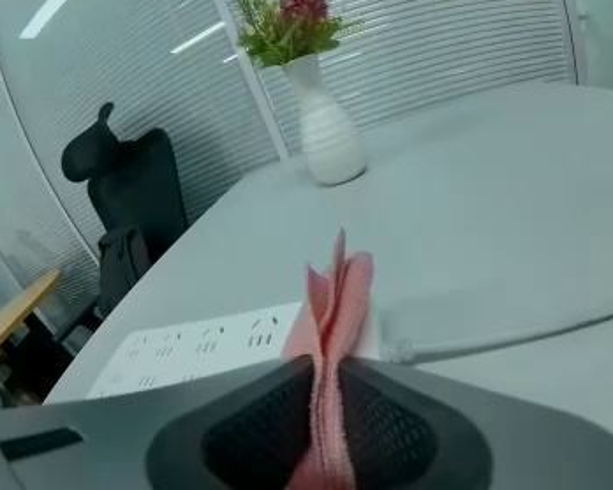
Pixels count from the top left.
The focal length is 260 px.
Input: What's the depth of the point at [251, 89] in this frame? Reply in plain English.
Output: From the viewpoint of this photo, the point at [251, 89] is 75.7 cm away.
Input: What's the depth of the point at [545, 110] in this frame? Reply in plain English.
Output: From the viewpoint of this photo, the point at [545, 110] is 35.1 cm away.
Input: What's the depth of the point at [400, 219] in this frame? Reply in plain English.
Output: From the viewpoint of this photo, the point at [400, 219] is 25.9 cm away.
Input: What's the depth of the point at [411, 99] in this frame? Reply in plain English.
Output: From the viewpoint of this photo, the point at [411, 99] is 69.8 cm away.
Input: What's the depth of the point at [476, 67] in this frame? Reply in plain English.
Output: From the viewpoint of this photo, the point at [476, 67] is 61.6 cm away.
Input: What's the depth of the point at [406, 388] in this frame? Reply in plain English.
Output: From the viewpoint of this photo, the point at [406, 388] is 7.7 cm away.
